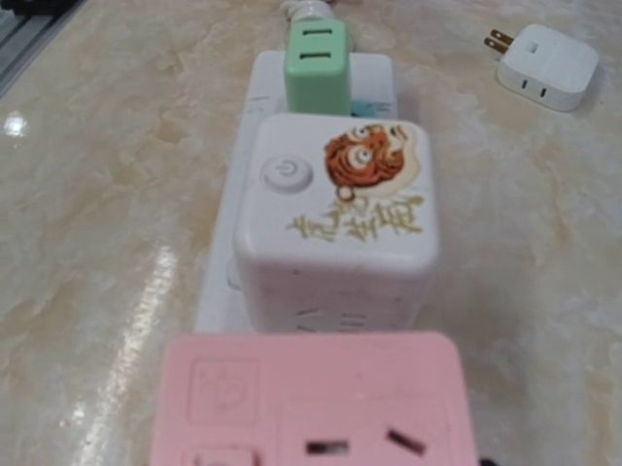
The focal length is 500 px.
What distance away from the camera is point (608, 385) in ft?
0.619

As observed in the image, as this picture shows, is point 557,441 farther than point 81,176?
No

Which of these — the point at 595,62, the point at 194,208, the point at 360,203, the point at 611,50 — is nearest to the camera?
the point at 360,203

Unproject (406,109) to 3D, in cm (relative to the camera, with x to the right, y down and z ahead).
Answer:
(5.9, -7.3, 28.4)

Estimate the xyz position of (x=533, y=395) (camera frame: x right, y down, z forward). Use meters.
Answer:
(0.094, 0.067, 0.189)

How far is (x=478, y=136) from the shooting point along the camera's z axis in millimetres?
271

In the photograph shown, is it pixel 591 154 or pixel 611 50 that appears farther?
pixel 611 50

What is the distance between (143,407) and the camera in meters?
0.191

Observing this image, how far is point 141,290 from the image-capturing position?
0.726 ft

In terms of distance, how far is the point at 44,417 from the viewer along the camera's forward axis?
0.188m

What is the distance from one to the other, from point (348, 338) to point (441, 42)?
28.6cm

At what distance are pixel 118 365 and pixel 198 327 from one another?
0.052 metres

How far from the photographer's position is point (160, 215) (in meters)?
0.245

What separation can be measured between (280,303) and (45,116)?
0.783 ft

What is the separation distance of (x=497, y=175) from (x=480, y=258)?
0.056 metres

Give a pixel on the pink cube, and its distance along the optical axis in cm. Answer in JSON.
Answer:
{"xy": [311, 403], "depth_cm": 8.9}

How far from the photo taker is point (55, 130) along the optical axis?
28.4cm

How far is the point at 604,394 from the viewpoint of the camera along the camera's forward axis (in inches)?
7.36
